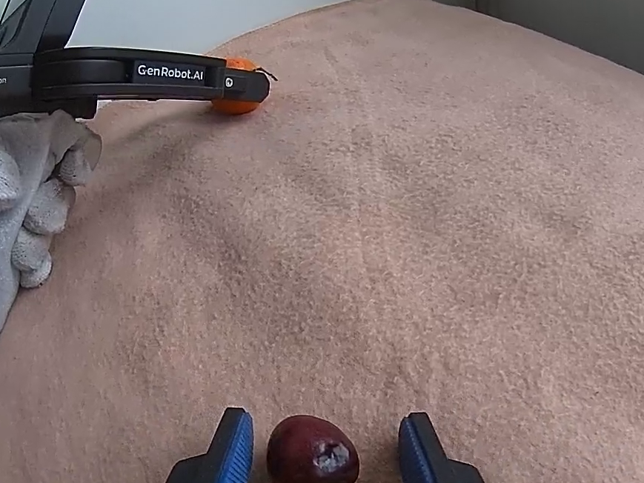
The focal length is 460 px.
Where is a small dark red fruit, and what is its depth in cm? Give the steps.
Location: (311, 456)
Endpoints: (266, 455), (357, 455)
Apparent size = 357 - 266 = 91 px
True size: about 2.3 cm
Depth = focal length * true size / apparent size = 460 * 2.3 / 91 = 11.6 cm
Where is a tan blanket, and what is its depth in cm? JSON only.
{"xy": [464, 219], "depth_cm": 17.4}
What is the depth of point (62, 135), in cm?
17.1
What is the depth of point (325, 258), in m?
0.171
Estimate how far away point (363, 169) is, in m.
0.202
